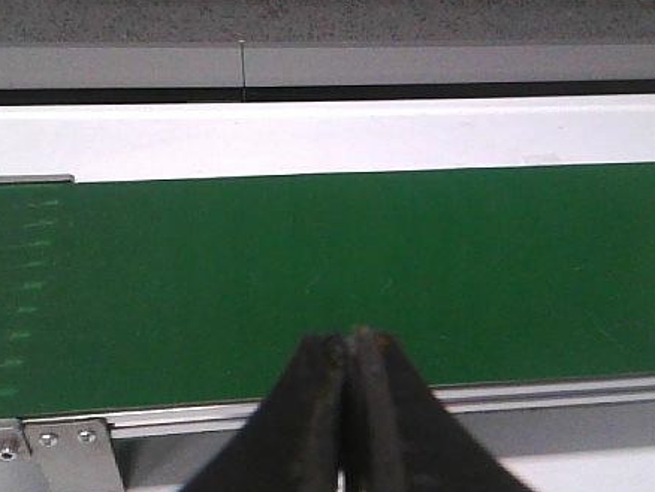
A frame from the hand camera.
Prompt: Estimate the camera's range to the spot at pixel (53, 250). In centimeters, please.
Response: 38.5cm

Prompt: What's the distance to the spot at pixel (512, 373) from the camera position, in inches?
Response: 13.5in

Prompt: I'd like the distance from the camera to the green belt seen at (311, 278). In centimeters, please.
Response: 37.8cm

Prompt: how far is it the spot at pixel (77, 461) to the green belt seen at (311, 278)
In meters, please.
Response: 0.137m

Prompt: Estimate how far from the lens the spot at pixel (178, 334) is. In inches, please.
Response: 13.8in

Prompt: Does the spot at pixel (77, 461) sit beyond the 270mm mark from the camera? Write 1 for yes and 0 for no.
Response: 1

